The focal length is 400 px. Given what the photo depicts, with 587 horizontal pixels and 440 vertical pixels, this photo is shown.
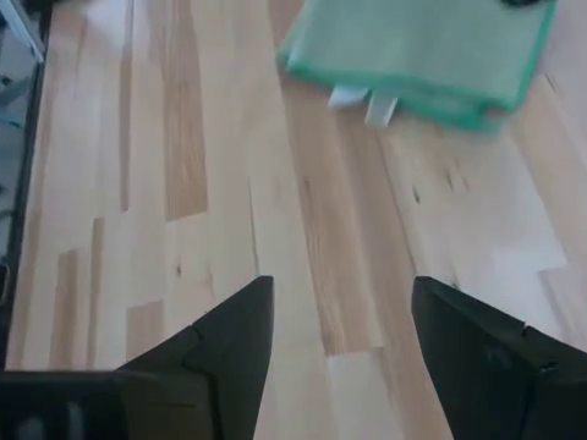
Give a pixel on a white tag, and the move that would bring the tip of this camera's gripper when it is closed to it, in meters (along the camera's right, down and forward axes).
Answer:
(378, 111), offset (0.060, -0.113, 0.235)

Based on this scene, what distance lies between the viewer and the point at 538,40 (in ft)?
1.006

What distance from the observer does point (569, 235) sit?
26.1cm

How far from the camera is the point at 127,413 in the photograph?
0.121 ft

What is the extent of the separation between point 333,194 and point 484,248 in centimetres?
12.3

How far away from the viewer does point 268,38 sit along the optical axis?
1.373 ft

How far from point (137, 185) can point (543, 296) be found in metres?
0.369

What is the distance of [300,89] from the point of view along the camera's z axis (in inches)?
15.01

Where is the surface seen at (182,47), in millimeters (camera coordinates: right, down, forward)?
(-127, -198, 460)

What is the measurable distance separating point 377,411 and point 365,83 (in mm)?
265

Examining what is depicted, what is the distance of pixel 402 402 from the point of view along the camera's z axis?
262 millimetres

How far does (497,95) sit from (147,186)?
12.85 inches

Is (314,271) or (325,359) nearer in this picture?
(325,359)

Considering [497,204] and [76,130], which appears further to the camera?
[76,130]

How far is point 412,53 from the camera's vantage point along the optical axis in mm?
333

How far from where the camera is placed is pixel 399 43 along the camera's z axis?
341mm

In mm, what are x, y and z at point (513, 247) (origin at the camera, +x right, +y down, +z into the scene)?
(152, 19, 270)

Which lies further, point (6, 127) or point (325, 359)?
point (6, 127)
